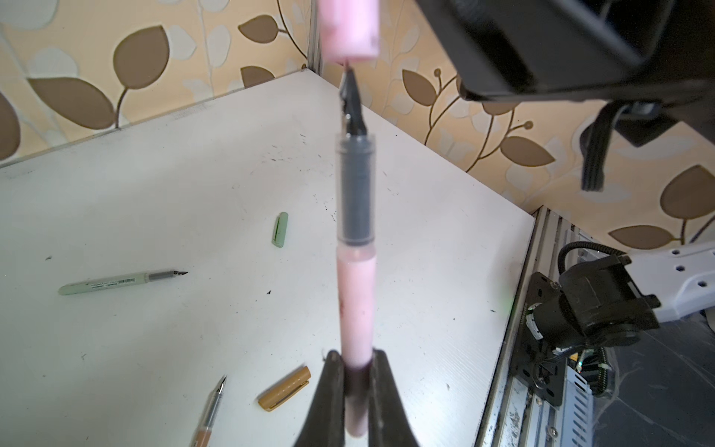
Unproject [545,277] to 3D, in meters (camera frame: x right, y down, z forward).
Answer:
(0.339, 0.092, 0.447)

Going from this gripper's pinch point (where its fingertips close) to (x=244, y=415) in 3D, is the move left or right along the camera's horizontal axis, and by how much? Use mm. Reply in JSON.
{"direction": "left", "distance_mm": 117}

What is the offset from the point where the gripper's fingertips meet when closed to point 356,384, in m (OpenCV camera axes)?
(0.000, 0.002, -0.010)

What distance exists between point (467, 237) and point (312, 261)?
0.296m

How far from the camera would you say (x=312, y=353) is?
30.4 centimetres

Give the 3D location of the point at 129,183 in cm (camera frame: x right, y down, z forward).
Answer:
(-35.0, -5.7, 38.1)

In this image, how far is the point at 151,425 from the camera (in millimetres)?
237

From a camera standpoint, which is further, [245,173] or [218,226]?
[245,173]

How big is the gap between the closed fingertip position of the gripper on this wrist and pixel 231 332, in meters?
0.262

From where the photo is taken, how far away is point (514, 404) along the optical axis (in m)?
0.320

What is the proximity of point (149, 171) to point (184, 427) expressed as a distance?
350 mm

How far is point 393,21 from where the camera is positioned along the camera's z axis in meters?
0.585

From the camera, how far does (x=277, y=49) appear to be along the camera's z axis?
24.94 inches

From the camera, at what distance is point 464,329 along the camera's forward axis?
14.38 inches

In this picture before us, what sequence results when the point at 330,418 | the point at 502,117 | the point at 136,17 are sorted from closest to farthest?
the point at 330,418, the point at 136,17, the point at 502,117

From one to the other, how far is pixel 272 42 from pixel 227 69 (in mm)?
135

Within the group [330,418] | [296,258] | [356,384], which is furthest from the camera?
[296,258]

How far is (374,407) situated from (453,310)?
1.151ft

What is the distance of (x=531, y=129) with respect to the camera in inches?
20.88

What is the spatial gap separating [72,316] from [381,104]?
713 millimetres

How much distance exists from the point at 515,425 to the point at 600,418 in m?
0.132

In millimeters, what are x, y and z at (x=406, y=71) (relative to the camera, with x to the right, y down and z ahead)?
(123, -357, 625)

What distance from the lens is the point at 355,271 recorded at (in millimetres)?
72

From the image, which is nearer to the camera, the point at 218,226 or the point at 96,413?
the point at 96,413

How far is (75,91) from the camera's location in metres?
0.388

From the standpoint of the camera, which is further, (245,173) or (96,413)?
(245,173)

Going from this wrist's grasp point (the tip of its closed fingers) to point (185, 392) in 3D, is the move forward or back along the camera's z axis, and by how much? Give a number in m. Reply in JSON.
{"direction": "forward", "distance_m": 0.162}
